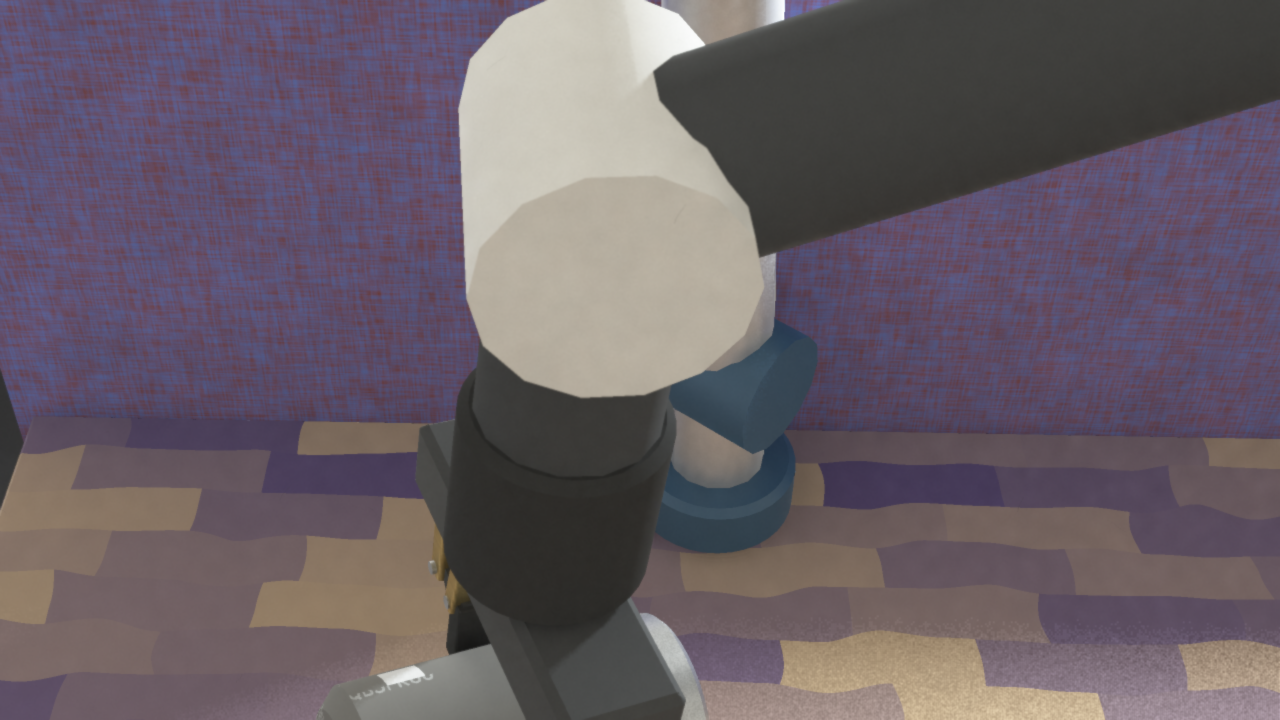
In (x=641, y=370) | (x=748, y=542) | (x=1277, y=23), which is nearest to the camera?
(x=1277, y=23)

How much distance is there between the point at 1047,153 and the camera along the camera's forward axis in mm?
377

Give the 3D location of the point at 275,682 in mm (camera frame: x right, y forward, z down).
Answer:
(-179, 848, 158)

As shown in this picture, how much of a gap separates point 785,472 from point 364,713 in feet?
1.411

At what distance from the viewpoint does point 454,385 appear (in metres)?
0.960

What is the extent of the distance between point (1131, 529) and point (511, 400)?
1.967 feet

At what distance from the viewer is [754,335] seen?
2.715ft

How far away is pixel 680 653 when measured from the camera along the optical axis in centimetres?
55.0

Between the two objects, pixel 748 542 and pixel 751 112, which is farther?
pixel 748 542

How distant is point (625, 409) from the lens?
0.419m

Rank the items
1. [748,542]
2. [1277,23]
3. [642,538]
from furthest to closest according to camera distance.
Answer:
1. [748,542]
2. [642,538]
3. [1277,23]

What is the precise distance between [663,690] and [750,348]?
0.390m

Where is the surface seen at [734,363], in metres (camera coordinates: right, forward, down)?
(0.046, 0.836, 0.002)

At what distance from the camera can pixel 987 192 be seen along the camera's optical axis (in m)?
0.866

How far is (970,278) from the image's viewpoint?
90.6 cm

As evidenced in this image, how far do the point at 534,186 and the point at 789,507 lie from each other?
1.934 ft

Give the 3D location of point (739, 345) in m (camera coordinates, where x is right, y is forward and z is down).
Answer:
(0.048, 0.827, -0.007)

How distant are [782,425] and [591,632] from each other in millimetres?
422

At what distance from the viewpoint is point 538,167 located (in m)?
0.363

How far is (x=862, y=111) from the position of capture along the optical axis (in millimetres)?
369

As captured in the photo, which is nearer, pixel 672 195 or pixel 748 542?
pixel 672 195

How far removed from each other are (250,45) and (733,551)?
354 millimetres
